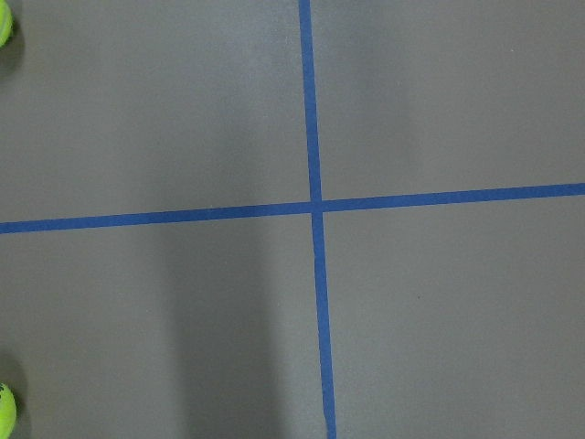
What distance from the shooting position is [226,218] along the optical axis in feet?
1.23

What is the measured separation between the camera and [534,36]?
0.36m

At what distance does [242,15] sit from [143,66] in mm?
100

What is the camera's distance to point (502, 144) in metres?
0.36

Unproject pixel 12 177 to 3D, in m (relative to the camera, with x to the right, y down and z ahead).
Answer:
(-0.258, -0.037, 0.387)

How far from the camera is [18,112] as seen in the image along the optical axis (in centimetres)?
38.7

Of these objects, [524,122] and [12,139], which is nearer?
[524,122]

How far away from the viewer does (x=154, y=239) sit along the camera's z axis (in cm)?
37.9

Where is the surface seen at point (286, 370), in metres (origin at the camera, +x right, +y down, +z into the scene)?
(-0.005, 0.135, 0.372)

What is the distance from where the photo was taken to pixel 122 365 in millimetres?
379

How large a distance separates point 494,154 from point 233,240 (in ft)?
0.78

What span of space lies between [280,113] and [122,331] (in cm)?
24.1

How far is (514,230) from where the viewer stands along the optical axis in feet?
1.19

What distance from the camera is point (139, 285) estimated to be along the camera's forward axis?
0.38 metres

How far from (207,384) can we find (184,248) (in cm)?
12.3

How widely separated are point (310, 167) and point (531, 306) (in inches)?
8.86

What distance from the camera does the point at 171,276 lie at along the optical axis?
0.38m

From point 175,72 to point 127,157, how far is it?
0.289ft

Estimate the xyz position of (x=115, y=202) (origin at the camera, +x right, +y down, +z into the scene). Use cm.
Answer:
(-16.0, -1.4, 38.1)
